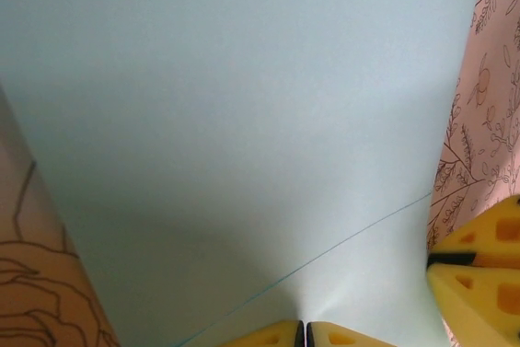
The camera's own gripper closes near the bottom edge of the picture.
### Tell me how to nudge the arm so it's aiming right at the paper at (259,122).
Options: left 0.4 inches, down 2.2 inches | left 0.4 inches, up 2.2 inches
left 0.4 inches, up 2.2 inches

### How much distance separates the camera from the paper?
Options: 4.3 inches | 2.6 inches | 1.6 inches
2.6 inches

